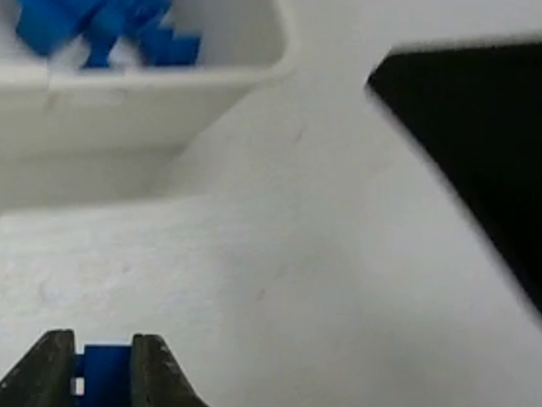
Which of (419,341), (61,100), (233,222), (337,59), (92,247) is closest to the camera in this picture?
(61,100)

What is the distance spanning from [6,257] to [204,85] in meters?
0.09

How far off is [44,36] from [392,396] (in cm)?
18.5

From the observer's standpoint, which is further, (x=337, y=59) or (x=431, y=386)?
(x=337, y=59)

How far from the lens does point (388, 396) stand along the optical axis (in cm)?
29.5

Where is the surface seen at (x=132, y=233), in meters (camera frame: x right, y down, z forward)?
(-0.050, 0.011, 0.269)

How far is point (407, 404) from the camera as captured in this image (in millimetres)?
298

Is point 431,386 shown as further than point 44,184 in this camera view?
Yes

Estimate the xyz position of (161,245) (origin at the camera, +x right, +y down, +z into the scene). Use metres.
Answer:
(-0.040, 0.015, 0.273)

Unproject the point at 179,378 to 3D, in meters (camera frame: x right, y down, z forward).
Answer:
(-0.014, 0.027, 0.116)

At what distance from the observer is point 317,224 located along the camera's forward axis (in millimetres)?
309

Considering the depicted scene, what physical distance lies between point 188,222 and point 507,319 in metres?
0.15

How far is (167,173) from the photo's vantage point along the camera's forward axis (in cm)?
28.5

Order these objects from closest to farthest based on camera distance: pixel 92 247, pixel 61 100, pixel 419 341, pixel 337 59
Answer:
pixel 61 100 < pixel 92 247 < pixel 419 341 < pixel 337 59

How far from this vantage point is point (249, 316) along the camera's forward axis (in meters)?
0.28

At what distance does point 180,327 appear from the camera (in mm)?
265

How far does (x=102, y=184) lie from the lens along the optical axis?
0.27 m

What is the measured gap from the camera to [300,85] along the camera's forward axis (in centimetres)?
33.0

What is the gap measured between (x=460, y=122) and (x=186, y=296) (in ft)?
0.40

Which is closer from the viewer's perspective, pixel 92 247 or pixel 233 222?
pixel 92 247

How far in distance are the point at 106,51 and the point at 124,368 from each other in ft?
0.53

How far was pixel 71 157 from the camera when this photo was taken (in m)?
0.27

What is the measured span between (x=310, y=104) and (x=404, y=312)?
0.09 meters
